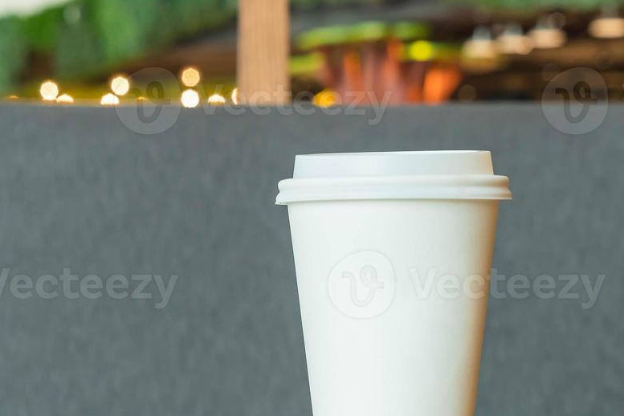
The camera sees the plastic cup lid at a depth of 0.609 m.
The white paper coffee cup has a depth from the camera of 0.615 m.
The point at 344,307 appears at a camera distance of 0.622 m.
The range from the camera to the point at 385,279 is 0.614 m.
